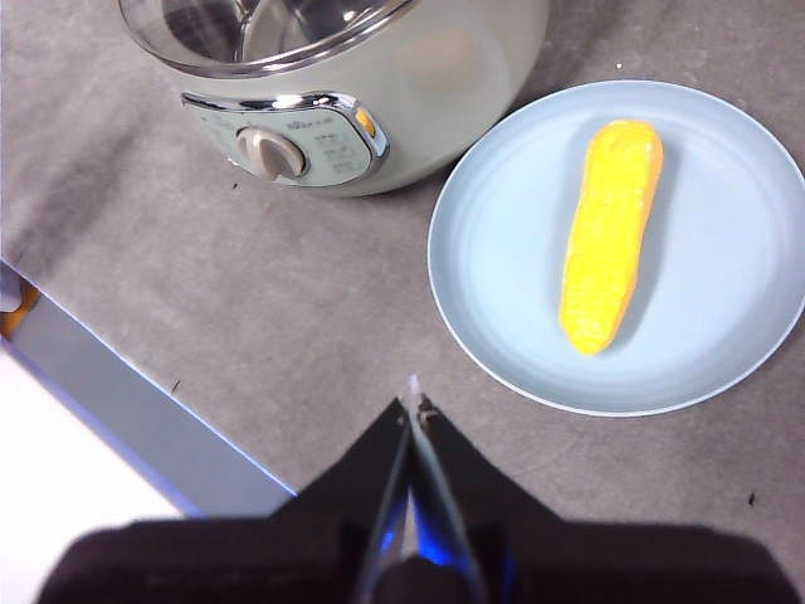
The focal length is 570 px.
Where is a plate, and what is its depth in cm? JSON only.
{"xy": [742, 252], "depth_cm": 30.5}
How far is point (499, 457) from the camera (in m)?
0.311
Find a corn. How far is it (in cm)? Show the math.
Location: (610, 232)
Endpoints: (584, 354), (632, 121)
Apparent span = sqrt((632 - 584)**2 + (354 - 121)**2) = 238 px
Actual span ~ 13.1 cm
Depth = focal length * actual span / apparent span = 570 * 13.1 / 238 = 31.4 cm
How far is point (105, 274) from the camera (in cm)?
44.7
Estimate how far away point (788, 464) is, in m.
0.270
